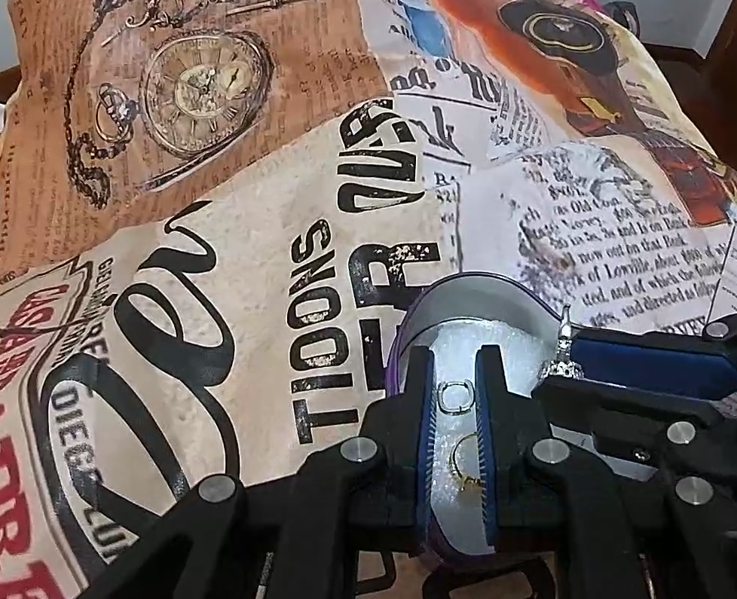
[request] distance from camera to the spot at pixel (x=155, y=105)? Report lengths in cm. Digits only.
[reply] 35.8
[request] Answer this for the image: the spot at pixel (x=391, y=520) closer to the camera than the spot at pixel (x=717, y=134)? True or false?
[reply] True.
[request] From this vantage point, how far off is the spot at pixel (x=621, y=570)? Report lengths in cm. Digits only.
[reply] 5.0
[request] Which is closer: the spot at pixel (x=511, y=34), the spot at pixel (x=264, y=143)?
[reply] spot at pixel (x=264, y=143)
